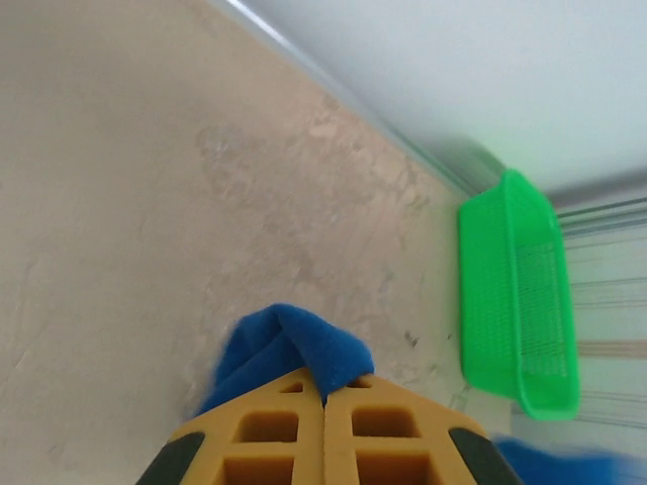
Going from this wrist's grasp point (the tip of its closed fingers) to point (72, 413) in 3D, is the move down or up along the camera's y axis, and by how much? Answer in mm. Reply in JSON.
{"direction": "down", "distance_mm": 76}

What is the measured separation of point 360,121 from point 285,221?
206mm

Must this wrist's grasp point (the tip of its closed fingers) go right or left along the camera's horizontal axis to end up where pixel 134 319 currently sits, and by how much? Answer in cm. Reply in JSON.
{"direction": "left", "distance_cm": 13.5}

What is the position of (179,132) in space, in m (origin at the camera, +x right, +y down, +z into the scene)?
(-0.120, -0.092, 0.336)

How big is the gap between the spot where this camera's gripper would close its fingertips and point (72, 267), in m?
0.237

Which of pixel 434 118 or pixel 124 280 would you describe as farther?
pixel 434 118

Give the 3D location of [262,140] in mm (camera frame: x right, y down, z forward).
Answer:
(-58, -100, 399)

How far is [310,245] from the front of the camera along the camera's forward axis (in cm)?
42.0

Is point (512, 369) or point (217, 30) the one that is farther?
point (512, 369)

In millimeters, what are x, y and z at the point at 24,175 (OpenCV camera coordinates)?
(-191, -42, 252)

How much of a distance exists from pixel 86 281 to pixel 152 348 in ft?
0.218

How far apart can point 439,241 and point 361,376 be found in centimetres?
56.4

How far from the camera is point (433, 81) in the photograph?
0.580m

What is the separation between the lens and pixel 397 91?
60.5 centimetres

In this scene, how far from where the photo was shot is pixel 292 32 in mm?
525

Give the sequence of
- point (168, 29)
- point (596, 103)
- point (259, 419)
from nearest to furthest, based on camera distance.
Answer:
point (259, 419) < point (168, 29) < point (596, 103)

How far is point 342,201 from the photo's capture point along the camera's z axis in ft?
1.543

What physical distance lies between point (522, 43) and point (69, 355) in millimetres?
591

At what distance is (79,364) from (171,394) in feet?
0.225

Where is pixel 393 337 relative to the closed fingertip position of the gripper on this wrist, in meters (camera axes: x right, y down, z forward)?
(0.092, 0.088, 0.397)

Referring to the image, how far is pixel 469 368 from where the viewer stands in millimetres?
579

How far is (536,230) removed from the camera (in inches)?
29.96

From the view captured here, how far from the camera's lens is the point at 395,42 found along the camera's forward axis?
52.4cm

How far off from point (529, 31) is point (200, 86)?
40.9 cm

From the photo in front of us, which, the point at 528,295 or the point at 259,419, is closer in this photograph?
the point at 259,419

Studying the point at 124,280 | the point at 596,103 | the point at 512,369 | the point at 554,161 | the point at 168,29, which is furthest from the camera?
the point at 554,161

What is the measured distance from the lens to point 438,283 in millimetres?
590
